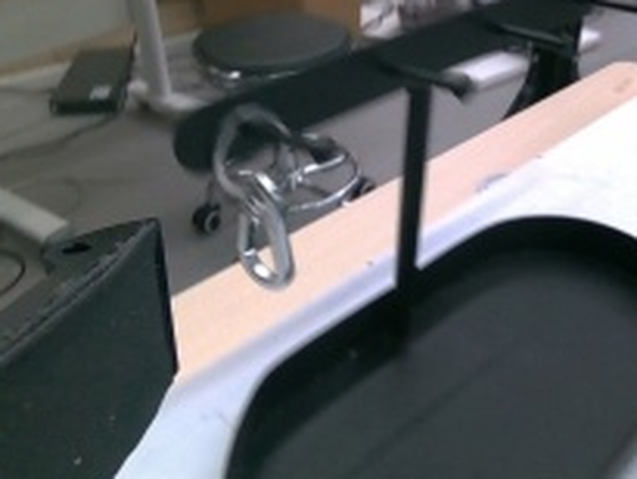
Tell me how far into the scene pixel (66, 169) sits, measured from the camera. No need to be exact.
Roughly 198 centimetres
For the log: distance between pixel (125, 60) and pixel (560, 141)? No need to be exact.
Roughly 202 centimetres
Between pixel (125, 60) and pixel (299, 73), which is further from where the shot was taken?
Pixel (125, 60)
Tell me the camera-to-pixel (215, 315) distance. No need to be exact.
Roughly 45 centimetres
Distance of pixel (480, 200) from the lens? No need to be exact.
Roughly 51 centimetres
